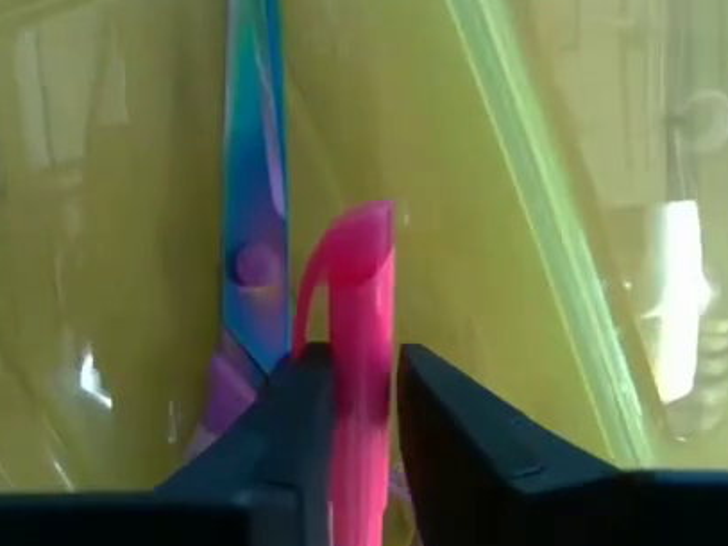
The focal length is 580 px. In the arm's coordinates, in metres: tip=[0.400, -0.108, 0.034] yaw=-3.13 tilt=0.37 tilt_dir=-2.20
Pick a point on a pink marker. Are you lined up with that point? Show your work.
Pink marker: at (351, 303)
Going straight down, the gripper lands at: (363, 366)
Offset right in the image ≈ -0.005 m
Offset up in the image ≈ 0.013 m
Image right, in the arm's axes = (cos(yaw), sin(yaw)) = (cos(-3.13), sin(-3.13)) = (-1.000, -0.012)
Image up, in the arm's axes = (-sin(yaw), cos(yaw)) = (0.012, -1.000)
Move = offset right · image right + offset up · image up = -0.005 · (-1.000, -0.012) + 0.013 · (0.012, -1.000) = (0.005, -0.013) m
Target = tip + move = (0.400, -0.108) + (0.005, -0.013) = (0.405, -0.121) m
Length of the move = √(0.005² + (-0.013)²) = 0.014 m
Lined up (within 0.02 m)? 0.014 < 0.02, so yes
